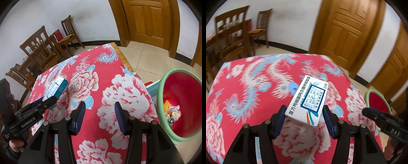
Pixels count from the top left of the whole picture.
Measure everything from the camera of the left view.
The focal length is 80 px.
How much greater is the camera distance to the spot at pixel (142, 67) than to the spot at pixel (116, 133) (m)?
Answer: 0.739 m more distance.
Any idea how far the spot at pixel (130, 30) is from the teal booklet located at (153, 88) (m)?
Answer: Approximately 1.247 m.
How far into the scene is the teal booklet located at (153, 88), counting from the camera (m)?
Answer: It's roughly 0.416 m from the lens.
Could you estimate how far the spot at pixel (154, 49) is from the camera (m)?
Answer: About 0.986 m.
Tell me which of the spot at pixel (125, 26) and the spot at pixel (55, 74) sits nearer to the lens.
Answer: Pretty sure it's the spot at pixel (55, 74).
